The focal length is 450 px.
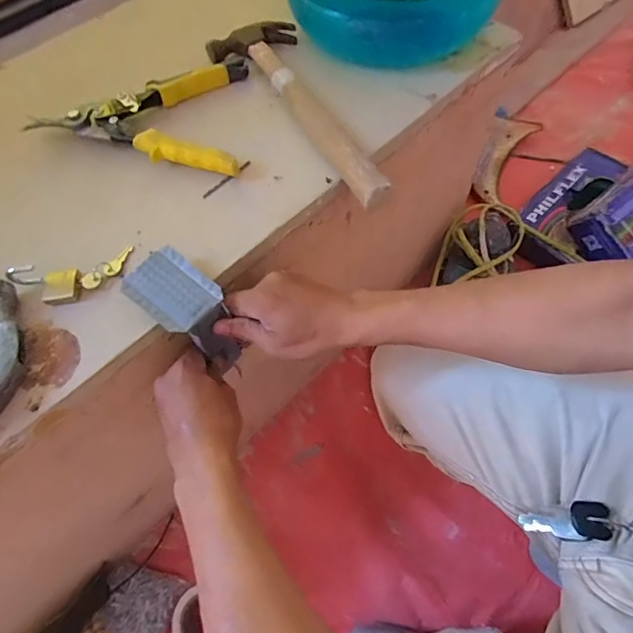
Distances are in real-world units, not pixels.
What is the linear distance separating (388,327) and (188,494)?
0.659 feet

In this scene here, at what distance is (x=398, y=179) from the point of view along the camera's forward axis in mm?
546

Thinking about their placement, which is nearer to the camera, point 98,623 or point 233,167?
point 233,167

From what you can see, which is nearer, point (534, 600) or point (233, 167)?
point (233, 167)

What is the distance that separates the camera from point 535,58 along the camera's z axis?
43.83 inches

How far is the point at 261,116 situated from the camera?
495mm

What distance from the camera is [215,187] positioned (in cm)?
44.4

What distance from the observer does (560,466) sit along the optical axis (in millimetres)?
408

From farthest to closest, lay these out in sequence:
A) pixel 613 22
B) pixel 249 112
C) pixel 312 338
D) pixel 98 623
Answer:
1. pixel 613 22
2. pixel 98 623
3. pixel 249 112
4. pixel 312 338

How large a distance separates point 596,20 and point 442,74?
3.495 feet

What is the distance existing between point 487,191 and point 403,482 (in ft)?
2.040

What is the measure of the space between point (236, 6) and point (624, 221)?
68.3 cm

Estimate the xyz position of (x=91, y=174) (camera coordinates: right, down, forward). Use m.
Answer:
(-0.222, -0.140, 0.446)

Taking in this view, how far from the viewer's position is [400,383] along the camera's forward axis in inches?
19.77

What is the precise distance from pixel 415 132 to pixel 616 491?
0.401 meters

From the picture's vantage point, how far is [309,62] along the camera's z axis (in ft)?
1.754

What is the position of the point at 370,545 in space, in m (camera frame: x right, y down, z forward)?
(0.077, 0.327, 0.645)

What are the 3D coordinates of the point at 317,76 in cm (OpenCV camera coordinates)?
(0.2, -27.7, 52.1)

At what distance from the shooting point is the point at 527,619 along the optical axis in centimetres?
59.3

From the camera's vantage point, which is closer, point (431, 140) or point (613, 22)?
point (431, 140)

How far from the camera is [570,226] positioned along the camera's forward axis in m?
0.768

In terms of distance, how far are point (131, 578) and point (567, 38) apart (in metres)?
1.583

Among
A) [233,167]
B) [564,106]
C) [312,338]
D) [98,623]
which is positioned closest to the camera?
[312,338]
